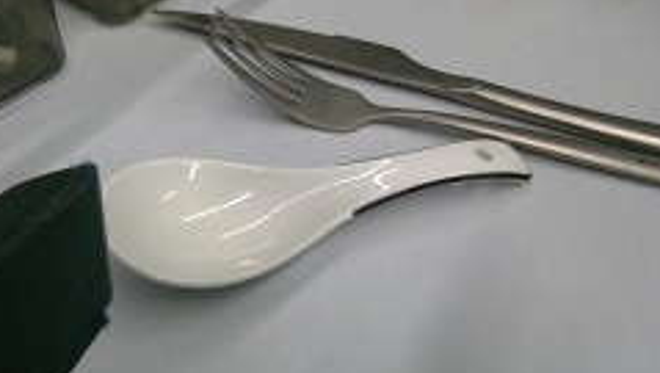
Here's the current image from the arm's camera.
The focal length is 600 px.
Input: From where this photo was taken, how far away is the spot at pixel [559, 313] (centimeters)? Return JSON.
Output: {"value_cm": 16.7}
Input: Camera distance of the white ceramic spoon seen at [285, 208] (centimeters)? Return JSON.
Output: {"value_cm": 17.6}
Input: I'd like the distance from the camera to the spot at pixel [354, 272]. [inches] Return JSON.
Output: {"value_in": 6.6}
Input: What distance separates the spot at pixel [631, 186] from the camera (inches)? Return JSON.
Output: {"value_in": 7.9}
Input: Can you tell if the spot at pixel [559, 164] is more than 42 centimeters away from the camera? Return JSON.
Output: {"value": false}
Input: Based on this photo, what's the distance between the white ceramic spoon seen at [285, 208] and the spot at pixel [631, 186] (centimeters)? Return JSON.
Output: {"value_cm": 11.8}
